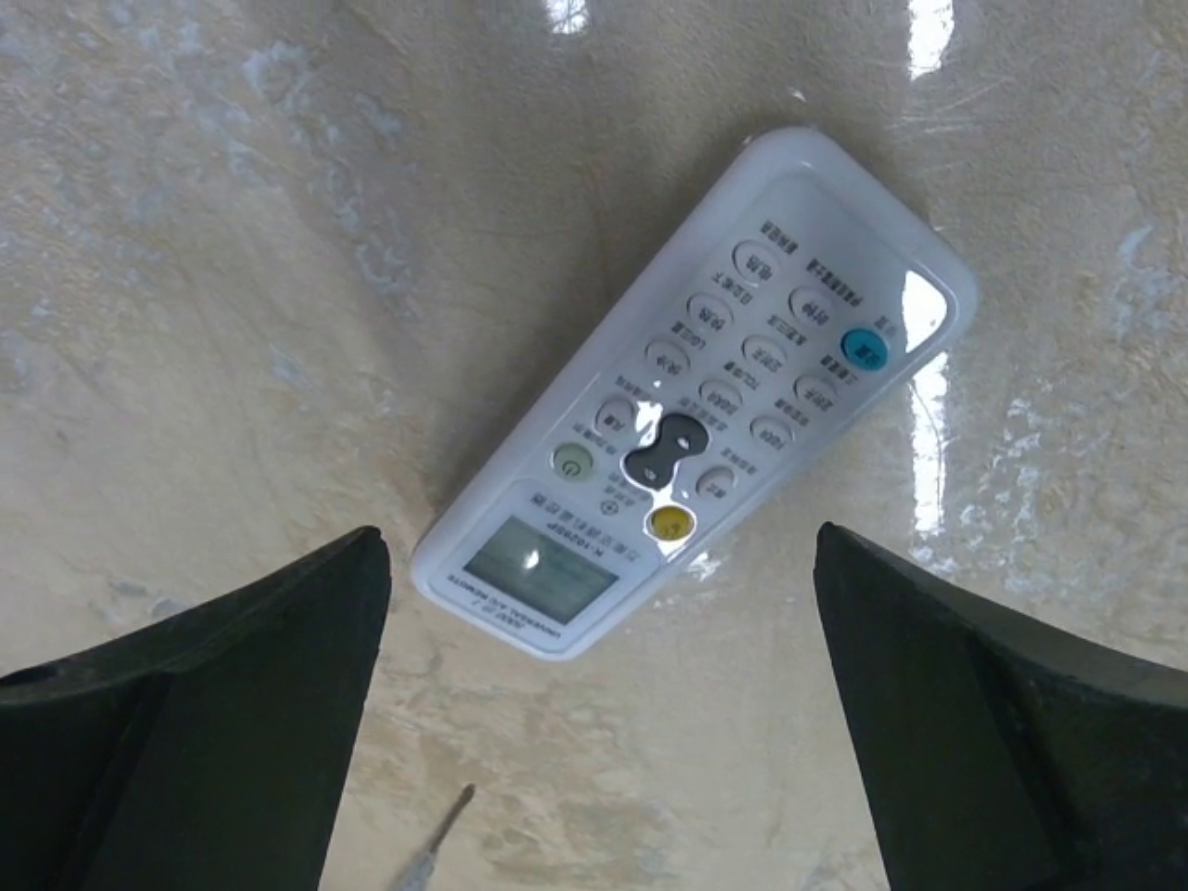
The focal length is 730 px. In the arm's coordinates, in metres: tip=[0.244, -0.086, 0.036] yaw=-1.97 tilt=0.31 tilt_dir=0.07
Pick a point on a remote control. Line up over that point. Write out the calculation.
Remote control: at (802, 296)
Going straight down, the gripper lands at: (606, 523)
Offset right in the image ≈ 0.033 m
Offset up in the image ≈ 0.054 m
Image right, in the arm's axes = (cos(yaw), sin(yaw)) = (cos(-1.97), sin(-1.97)) = (-0.389, -0.921)
Image up, in the arm's axes = (-sin(yaw), cos(yaw)) = (0.921, -0.389)
Move = offset right * image right + offset up * image up = 0.033 * (-0.389, -0.921) + 0.054 * (0.921, -0.389) = (0.037, -0.051) m
Target = tip + move = (0.244, -0.086) + (0.037, -0.051) = (0.281, -0.137) m
Length of the move = sqrt(0.037^2 + (-0.051)^2) = 0.063 m
Lined up already (within 0.02 m)? 0.063 >= 0.02, so no
